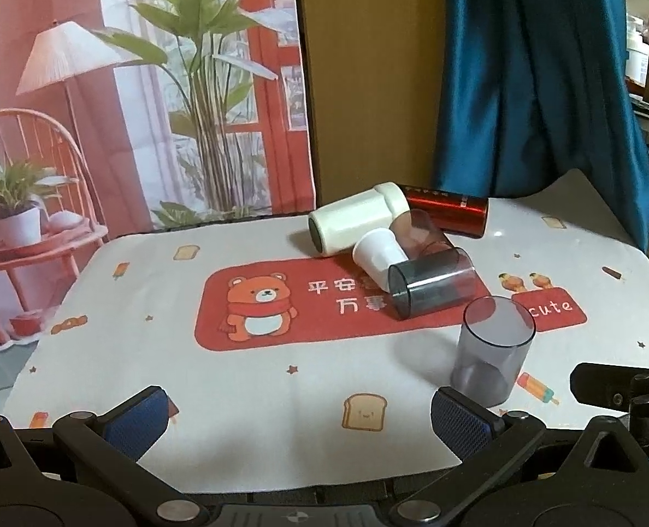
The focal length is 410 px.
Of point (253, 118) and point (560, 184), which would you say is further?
point (253, 118)

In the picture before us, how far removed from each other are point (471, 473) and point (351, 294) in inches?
17.64

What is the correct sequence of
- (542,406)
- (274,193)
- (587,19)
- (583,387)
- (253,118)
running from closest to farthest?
(583,387)
(542,406)
(587,19)
(253,118)
(274,193)

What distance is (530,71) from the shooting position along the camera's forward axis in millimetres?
545

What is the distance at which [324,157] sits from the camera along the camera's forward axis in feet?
2.860

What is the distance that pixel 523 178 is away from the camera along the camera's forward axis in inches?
28.04

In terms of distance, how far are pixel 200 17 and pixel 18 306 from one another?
0.817m

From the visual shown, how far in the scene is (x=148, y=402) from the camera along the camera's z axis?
11.3 cm

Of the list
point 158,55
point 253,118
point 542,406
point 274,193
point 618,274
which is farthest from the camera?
point 274,193

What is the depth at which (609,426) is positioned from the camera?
75 millimetres

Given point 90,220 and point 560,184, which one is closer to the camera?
point 560,184

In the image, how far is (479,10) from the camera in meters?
0.529

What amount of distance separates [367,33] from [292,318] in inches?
21.10

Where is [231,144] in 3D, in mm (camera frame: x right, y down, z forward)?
(-192, -251, 820)

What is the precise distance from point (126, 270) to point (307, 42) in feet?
1.821

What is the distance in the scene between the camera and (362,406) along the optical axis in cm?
36.9

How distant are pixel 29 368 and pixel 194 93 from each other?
23.26 inches

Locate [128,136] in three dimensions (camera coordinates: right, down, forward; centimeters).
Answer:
(-39.7, -26.8, 74.5)

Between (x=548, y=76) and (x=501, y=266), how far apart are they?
31.9 cm

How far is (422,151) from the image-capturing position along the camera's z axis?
73.5cm

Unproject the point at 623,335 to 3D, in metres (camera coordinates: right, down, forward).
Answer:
(0.379, 0.082, 0.409)

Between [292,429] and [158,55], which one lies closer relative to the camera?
[292,429]

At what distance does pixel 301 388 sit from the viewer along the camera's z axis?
39.2cm
